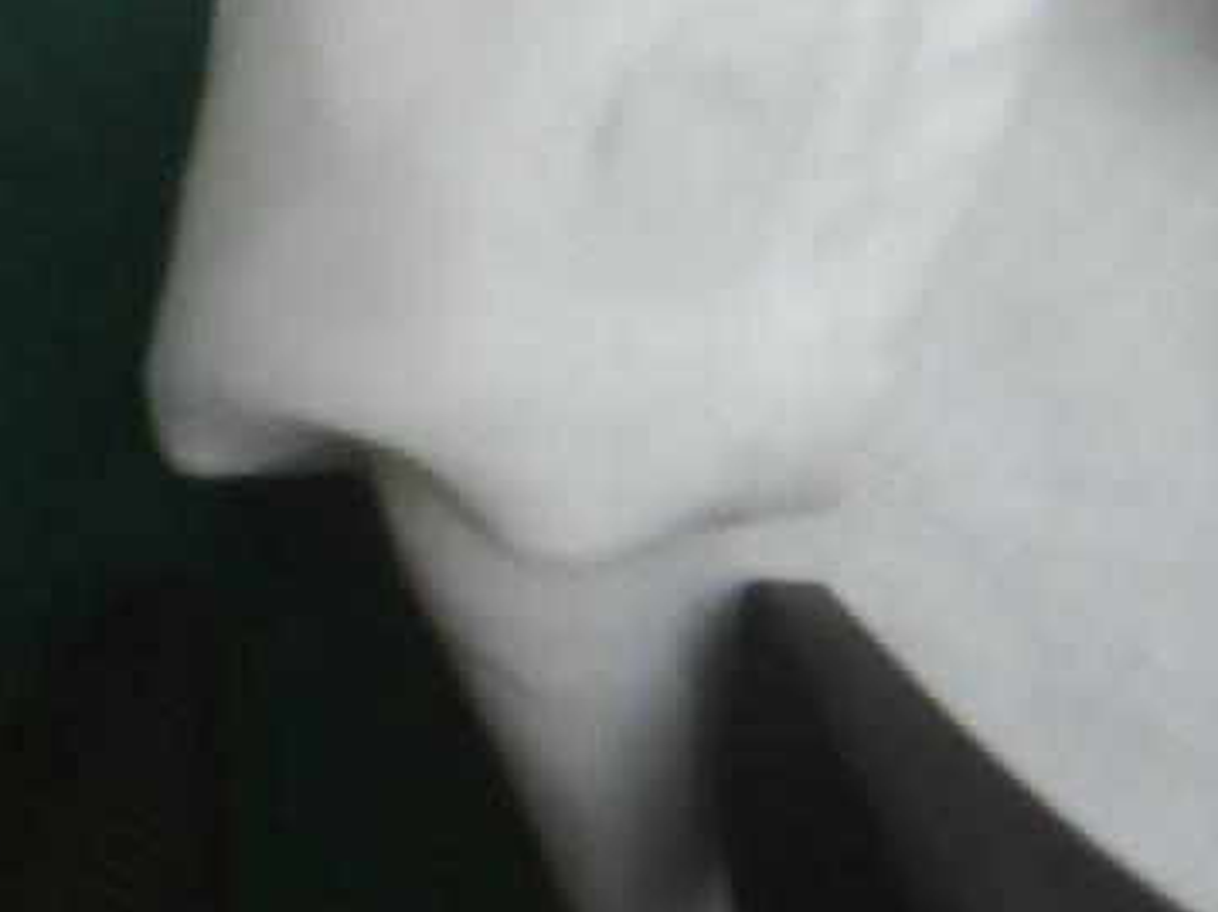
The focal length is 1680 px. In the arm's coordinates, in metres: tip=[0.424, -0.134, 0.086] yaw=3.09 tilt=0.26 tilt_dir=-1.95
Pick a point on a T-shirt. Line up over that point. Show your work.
T-shirt: pixel (760, 141)
Where the gripper would land: (494, 701)
Gap right in the image ~ 0.017 m
Gap up in the image ~ 0.040 m
Image right, in the arm's axes = (cos(yaw), sin(yaw)) = (cos(3.09), sin(3.09)) = (-0.999, 0.052)
Image up, in the arm's axes = (-sin(yaw), cos(yaw)) = (-0.052, -0.999)
Move = gap right * image right + gap up * image up = 0.017 * (-0.999, 0.052) + 0.040 * (-0.052, -0.999) = (-0.019, -0.039) m
Goal = tip + move = (0.424, -0.134) + (-0.019, -0.039) = (0.405, -0.173) m
Length of the move = sqrt((-0.019)**2 + (-0.039)**2) = 0.043 m
Lined up before the move (within 0.02 m)? 0.043 >= 0.02, so no
